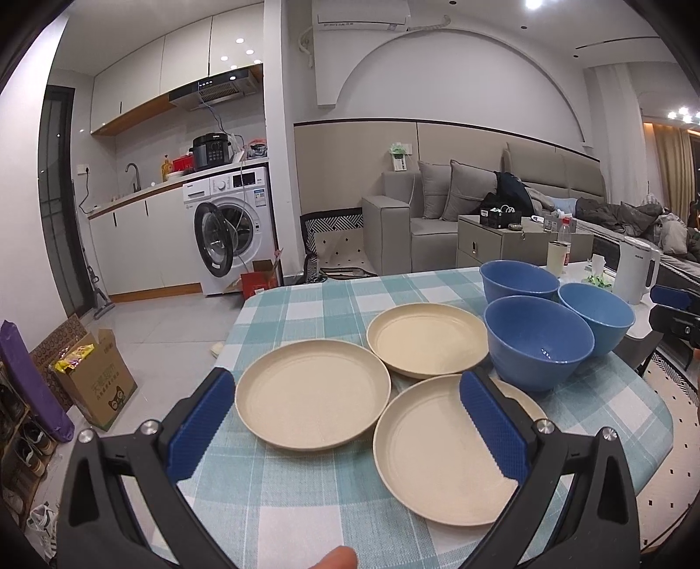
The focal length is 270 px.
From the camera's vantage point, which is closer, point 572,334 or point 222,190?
point 572,334

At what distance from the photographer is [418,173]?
198.5 centimetres

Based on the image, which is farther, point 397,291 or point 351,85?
point 351,85

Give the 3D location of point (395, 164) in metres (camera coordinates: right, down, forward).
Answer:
(0.395, -1.047, 2.025)

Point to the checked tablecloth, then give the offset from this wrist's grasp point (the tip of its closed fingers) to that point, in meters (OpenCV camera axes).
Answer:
(298, 495), offset (-0.048, 0.163, 0.071)

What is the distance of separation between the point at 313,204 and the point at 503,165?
188.0 cm

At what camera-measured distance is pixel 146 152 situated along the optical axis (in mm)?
1775

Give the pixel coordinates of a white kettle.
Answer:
(637, 269)

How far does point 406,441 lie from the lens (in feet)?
0.820

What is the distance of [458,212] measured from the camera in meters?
1.783

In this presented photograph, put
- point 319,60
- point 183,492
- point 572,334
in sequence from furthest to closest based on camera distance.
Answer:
point 319,60 → point 572,334 → point 183,492

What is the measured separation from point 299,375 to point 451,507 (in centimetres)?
26.3

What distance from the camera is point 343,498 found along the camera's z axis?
0.198 metres

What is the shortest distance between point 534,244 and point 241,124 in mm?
2278

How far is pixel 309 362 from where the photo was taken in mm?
386

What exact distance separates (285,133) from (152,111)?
150.0 centimetres

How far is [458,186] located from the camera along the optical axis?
1695mm

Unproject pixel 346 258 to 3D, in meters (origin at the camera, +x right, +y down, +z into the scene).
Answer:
(-0.011, -0.282, 2.288)

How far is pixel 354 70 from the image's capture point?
172.4 centimetres
